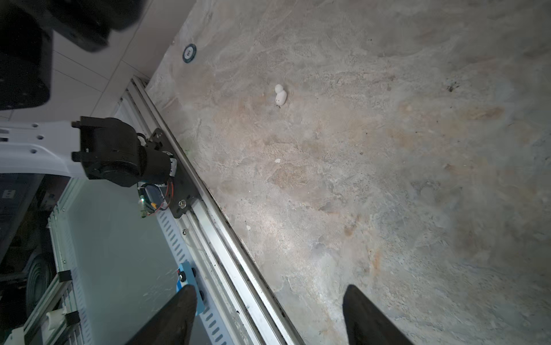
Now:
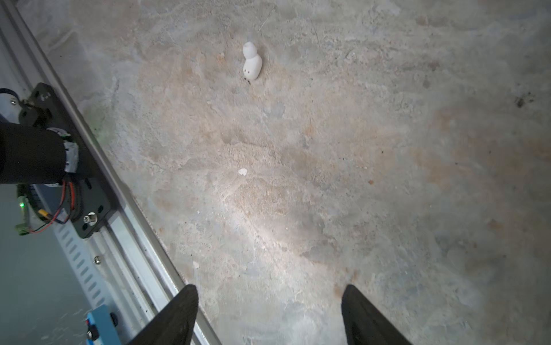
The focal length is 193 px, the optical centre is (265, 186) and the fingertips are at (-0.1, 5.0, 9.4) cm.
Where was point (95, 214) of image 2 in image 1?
[185, 200]
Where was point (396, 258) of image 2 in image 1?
[385, 201]
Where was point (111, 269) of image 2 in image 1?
[192, 238]
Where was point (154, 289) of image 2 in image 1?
[220, 249]
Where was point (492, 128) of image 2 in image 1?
[435, 107]
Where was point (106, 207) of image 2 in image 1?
[191, 195]
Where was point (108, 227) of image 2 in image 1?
[191, 210]
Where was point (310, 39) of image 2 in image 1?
[315, 77]
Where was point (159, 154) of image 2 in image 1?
[225, 159]
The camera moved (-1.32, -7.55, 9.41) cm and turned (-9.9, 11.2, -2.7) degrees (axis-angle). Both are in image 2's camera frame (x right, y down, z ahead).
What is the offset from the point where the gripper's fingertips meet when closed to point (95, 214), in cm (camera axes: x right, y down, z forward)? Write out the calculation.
Match in image 1: (185, 200)
Lens distortion: small
Without the rotation = (185, 200) rotated by (9.9, -11.2, 2.7) degrees = (136, 161)
Shift in y = 161 - 214 = -53 px
Pixels from centre = 161 - 186 = -25 px
Depth = (focal length * move down - pixels from centre * move ahead) / shift = (193 * (-7.55) - (-25) * 9.41) / (-53) = (-1457.15 - (-235.25)) / (-53) = -1221.9 / (-53) = 23.1 cm
Right of the camera ≈ -20.3 cm
Down from the camera ≈ 3.0 cm
From the fingertips = (right, down, depth) - fingertips = (-20.3, 3.0, 23.1) - (-0.1, 5.0, 9.4) = (-20.2, -2.0, 13.7) cm
Between the fingers? no
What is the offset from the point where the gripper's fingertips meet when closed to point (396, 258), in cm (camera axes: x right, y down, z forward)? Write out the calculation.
Match in image 1: (385, 201)
Lens distortion: small
Without the rotation = (385, 201) rotated by (9.9, -11.2, 2.7) degrees = (338, 172)
Shift in y = 172 - 258 = -86 px
Pixels from centre = 172 - 186 = -14 px
Depth = (focal length * move down - pixels from centre * move ahead) / shift = (193 * (-7.55) - (-14) * 9.41) / (-86) = (-1457.15 - (-131.74)) / (-86) = -1325.41 / (-86) = 15.4 cm
Right of the camera ≈ 10.5 cm
Down from the camera ≈ 5.4 cm
From the fingertips = (right, down, depth) - fingertips = (10.5, 5.4, 15.4) - (-0.1, 5.0, 9.4) = (10.6, 0.4, 6.0) cm
Between the fingers? no
